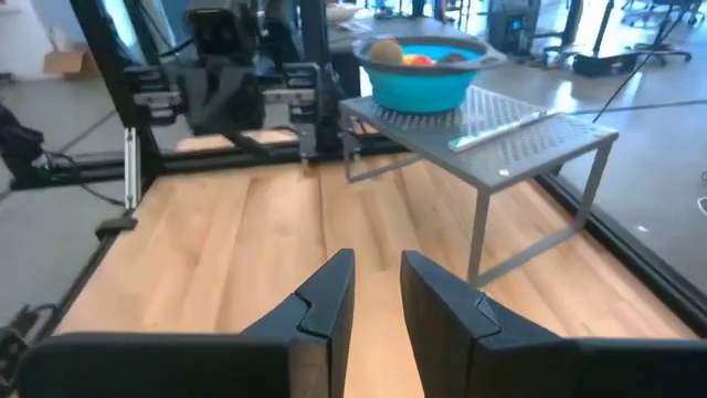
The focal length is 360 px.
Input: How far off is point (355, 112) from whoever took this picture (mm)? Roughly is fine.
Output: ~558 mm
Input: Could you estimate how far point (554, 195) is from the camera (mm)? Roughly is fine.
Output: ~598 mm
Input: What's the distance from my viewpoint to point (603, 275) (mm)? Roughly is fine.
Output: ~452 mm
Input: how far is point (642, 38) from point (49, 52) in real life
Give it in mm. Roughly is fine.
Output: ~7416 mm
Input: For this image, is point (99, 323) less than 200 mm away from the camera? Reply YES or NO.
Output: NO
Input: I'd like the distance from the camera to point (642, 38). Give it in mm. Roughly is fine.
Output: ~4159 mm
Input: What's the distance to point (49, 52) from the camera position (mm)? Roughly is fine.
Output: ~4669 mm
